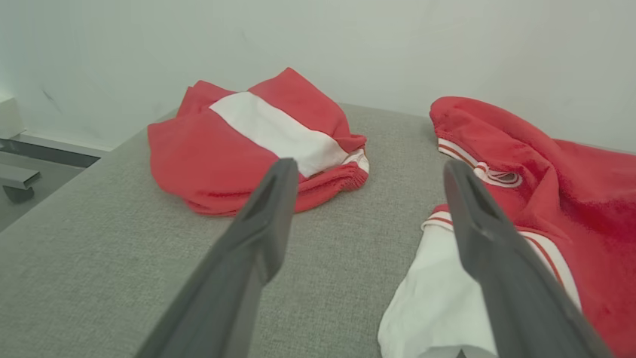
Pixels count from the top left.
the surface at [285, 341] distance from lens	218 mm
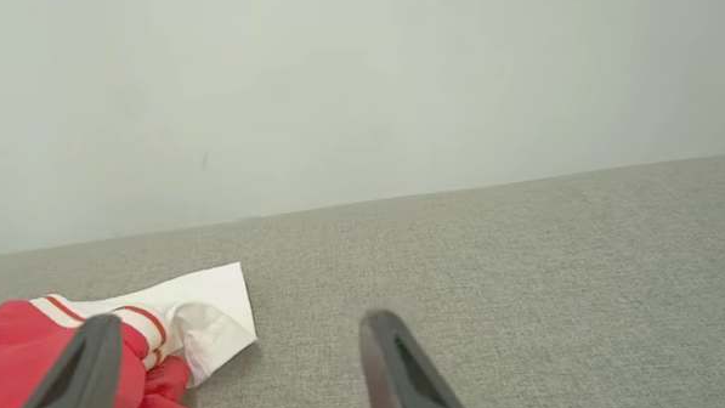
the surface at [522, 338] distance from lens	273 mm
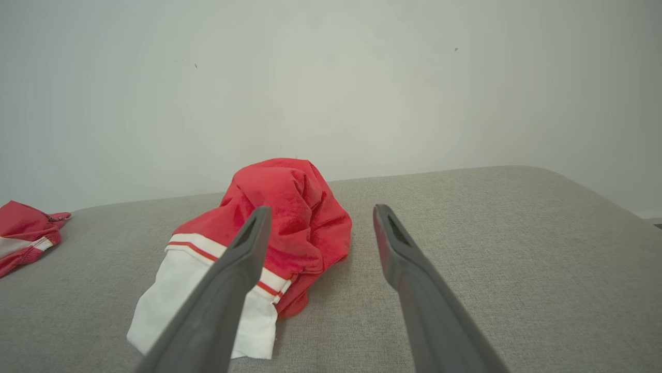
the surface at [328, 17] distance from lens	515 mm
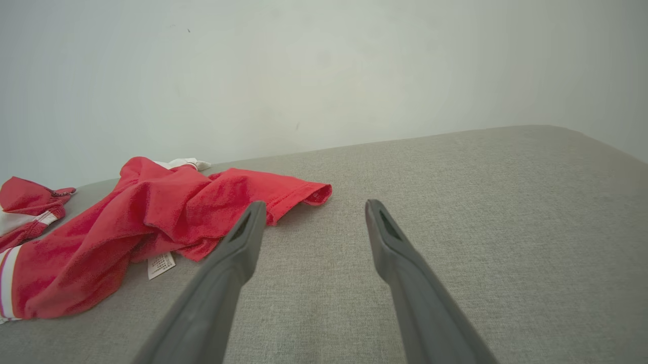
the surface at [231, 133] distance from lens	645 mm
